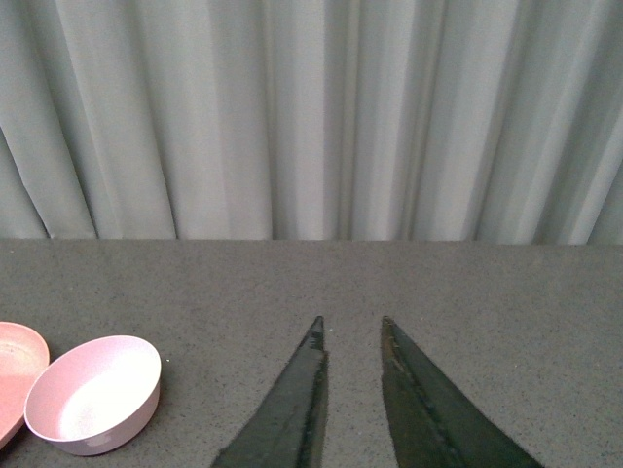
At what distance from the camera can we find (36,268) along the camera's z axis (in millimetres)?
621

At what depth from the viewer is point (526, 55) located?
58.5cm

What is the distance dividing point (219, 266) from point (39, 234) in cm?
35.1

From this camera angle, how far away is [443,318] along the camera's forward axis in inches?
20.76

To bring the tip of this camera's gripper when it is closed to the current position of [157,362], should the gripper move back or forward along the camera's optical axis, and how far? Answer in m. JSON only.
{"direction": "forward", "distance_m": 0.302}

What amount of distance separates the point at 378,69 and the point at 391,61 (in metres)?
0.024

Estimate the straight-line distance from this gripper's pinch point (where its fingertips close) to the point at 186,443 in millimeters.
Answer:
349

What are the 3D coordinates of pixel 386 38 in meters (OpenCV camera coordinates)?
(0.108, -0.289, 0.556)

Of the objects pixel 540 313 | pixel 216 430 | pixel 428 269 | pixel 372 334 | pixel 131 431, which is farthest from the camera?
pixel 428 269

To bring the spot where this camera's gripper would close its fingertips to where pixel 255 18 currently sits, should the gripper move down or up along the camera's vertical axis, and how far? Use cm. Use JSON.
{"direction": "up", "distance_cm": 32.6}

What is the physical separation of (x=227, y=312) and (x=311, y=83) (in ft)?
1.155

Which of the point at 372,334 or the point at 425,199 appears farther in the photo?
the point at 425,199

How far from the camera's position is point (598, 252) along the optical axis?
68.1cm

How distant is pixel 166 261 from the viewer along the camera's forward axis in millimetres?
637

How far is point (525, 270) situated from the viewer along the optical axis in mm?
628

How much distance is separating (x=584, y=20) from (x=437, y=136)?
240 millimetres

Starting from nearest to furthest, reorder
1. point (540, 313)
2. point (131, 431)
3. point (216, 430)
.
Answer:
point (131, 431) < point (216, 430) < point (540, 313)

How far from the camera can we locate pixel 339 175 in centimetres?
67.6

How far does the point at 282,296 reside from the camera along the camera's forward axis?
562mm

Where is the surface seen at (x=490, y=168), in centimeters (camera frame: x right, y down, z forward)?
(31.3, -12.4, 67.7)

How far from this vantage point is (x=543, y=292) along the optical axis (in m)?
0.579

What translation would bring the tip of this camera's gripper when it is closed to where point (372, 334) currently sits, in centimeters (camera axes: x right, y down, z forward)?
(7.0, 10.1, 39.7)

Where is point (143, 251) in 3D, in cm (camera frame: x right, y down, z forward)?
(-28.8, 2.1, 66.2)

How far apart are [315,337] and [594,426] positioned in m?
0.450

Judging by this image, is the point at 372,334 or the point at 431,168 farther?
the point at 431,168

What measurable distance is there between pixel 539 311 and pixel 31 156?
79.0cm

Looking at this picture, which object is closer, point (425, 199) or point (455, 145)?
point (455, 145)
